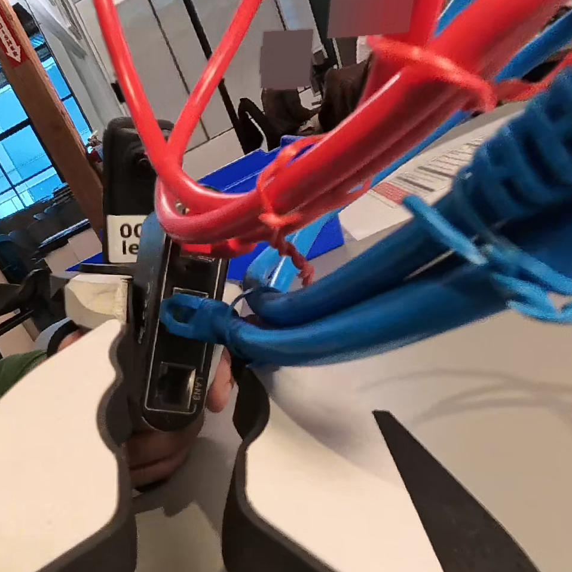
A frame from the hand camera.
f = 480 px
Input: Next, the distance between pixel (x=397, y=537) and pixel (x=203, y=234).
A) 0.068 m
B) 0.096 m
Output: A
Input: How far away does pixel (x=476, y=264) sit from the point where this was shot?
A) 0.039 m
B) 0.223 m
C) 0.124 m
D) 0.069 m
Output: D
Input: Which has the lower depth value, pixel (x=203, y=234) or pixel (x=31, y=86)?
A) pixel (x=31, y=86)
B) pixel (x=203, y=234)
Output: B
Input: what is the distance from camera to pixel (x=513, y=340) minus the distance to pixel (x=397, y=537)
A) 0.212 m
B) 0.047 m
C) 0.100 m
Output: A
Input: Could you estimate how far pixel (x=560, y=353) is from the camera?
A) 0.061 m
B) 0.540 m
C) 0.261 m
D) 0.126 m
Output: C
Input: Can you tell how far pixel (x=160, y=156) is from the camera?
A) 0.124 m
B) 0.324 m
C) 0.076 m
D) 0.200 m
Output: A
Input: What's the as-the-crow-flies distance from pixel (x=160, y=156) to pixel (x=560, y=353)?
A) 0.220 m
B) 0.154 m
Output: A
